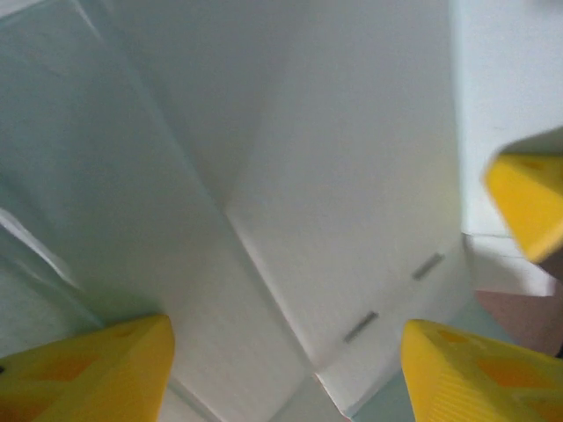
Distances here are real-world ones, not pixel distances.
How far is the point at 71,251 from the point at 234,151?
4.4 centimetres

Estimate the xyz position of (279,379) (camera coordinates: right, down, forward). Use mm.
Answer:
(-1, 65, 132)

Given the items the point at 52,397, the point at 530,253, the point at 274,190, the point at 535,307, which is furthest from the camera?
the point at 535,307

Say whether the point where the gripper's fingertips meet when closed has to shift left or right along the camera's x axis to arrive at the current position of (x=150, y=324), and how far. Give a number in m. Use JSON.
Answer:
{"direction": "left", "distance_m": 0.033}

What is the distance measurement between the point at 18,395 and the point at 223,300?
5.2 cm

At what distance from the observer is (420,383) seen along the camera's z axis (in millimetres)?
80

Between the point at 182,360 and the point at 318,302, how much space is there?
0.051m

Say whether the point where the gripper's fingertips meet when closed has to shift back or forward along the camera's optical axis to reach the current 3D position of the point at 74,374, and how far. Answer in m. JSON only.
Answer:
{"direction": "back", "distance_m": 0.024}

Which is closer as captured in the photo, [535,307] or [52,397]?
[52,397]

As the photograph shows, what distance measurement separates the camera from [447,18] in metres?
0.114

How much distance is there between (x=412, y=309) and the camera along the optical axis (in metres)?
0.172

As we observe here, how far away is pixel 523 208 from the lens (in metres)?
0.127

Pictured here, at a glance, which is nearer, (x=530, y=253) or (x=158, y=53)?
(x=158, y=53)

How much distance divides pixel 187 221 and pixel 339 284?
0.067 metres

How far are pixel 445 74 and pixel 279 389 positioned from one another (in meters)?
0.134

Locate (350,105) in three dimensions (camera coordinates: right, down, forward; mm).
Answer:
(21, -32, 104)

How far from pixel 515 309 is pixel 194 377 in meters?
0.310

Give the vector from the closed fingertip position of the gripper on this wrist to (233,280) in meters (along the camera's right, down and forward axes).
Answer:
(-0.015, -0.014, 0.008)

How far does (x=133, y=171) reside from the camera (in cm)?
7.7

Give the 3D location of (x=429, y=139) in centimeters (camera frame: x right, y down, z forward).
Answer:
(5.7, -2.7, 13.0)

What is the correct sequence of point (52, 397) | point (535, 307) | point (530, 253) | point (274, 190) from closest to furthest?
point (52, 397), point (274, 190), point (530, 253), point (535, 307)

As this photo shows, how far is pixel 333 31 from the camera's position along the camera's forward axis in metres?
0.093

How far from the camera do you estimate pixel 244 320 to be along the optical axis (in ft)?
0.356

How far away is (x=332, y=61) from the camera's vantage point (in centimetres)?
9.6

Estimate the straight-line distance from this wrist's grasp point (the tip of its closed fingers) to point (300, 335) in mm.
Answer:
36

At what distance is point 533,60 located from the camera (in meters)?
0.108

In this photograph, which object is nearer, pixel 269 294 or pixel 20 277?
pixel 20 277
